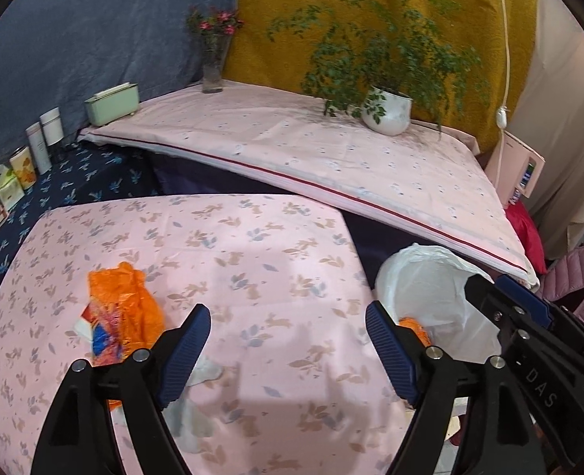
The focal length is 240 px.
Which object, the pink leaf-print table @ (x=247, y=265) or the crumpled orange wrapper @ (x=122, y=312), has more distance to the camera? Tell me briefly.
=> The pink leaf-print table, by depth.
From the camera, how far is the surface at (x=237, y=376)? A rough figure will do. Tell me briefly.
=> 0.21 metres.
is the surface at (x=284, y=280) further away than 0.4 metres from cam
Return a boolean.
=> False
Distance from the pink leaf-print table @ (x=247, y=265) to the crumpled orange wrapper @ (x=122, y=312)? A rough figure will do. Tell me briefly.
=> Straight line: 0.17 metres.
how about the surface at (x=141, y=153), is it farther than 0.5 metres from the camera
Return a boolean.
=> True
The surface at (x=458, y=64) is how far from the camera? A rough figure will do. Tell me briefly.
=> Roughly 0.43 metres.
